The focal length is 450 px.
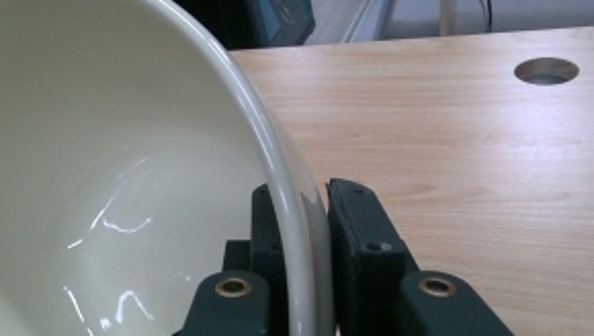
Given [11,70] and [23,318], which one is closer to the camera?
[11,70]

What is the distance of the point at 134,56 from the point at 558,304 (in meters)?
0.24

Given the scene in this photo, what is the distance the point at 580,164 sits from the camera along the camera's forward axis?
31.4cm

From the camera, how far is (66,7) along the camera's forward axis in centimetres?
11.5

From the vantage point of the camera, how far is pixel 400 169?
0.35 metres

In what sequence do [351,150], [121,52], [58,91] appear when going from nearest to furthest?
[121,52]
[58,91]
[351,150]

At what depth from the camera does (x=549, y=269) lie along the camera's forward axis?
0.26 m

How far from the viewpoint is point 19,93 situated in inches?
6.02

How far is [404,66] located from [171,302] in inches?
14.93

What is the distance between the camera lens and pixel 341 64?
1.652 feet

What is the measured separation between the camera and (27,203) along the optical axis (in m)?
0.17

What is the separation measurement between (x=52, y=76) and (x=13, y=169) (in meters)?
0.04

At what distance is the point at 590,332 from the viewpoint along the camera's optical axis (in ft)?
0.73

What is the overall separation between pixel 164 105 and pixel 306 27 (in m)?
1.99

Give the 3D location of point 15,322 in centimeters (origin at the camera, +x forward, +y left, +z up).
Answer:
(16.2, 10.9, -6.0)

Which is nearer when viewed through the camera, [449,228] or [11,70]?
[11,70]

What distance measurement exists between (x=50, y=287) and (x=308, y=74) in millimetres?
380

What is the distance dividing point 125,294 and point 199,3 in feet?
4.53

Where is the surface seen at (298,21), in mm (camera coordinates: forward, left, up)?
(1987, -1, 640)

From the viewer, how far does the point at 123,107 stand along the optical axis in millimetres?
163

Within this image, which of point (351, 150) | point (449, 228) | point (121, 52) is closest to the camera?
point (121, 52)

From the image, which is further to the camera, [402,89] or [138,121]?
[402,89]

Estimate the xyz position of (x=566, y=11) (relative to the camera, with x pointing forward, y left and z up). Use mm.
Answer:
(1811, -1043, 607)
